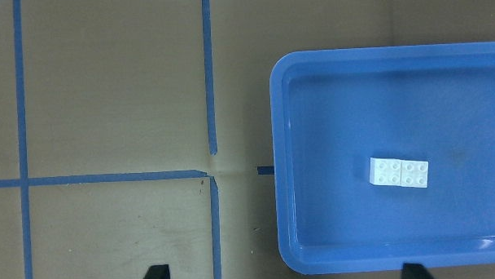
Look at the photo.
Query: How far does the camera sit from the blocks located at (399, 171)?
Result: 18.1 inches
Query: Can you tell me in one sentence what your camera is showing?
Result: A blue tray holding white studded toy bricks sits on a brownish-grey surface marked with strips of blue tape.
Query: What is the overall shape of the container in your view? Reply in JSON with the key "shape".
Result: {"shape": "rectangular with rounded corners"}
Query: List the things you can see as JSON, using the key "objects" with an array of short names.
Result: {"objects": ["blue tray", "white studded bricks", "blue tape strips", "brownish-grey surface"]}
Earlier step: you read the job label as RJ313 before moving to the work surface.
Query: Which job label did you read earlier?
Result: The job label I read was RJ313.
Query: How far is the tray located at (277, 171) from me, looking through this camera?
Result: 17.7 inches
